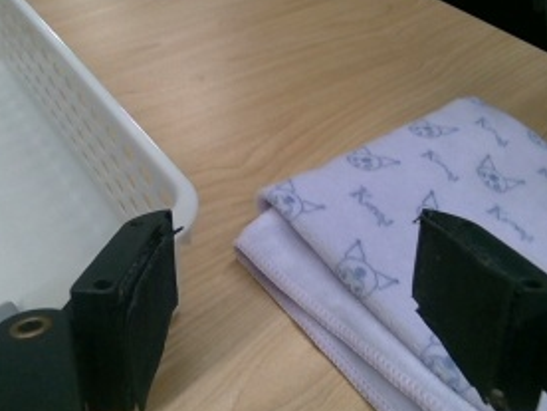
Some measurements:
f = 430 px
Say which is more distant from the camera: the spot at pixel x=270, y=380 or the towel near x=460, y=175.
The towel near x=460, y=175.
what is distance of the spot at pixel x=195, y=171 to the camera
27.2 cm.
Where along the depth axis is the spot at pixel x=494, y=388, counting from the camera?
7.5 cm.
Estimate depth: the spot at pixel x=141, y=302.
7.5 cm.
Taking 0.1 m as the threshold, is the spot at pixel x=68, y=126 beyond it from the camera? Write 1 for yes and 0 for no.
1
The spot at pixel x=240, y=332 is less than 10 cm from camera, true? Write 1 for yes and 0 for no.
0
